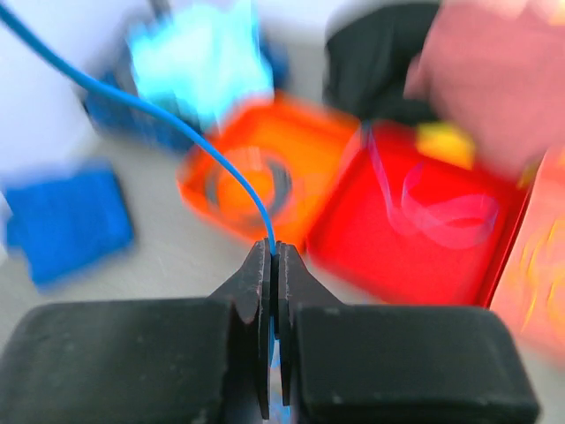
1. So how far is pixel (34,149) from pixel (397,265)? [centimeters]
61.7
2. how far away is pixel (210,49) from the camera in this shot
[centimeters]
47.8
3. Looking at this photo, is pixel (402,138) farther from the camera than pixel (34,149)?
no
